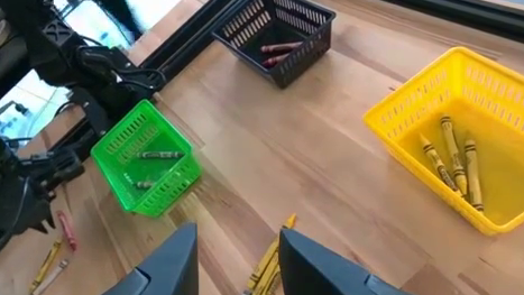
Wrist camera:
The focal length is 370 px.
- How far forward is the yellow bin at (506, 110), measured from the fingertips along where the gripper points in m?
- Roughly 0.23 meters.
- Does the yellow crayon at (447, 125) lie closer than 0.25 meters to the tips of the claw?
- Nope.
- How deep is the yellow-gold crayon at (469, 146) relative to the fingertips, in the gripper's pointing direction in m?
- Roughly 0.23 meters.
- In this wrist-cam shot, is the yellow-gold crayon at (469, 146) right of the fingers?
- Yep.
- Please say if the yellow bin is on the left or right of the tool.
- Right.
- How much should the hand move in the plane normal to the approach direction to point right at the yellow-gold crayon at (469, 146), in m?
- 0.23 meters right, 0.03 meters down.
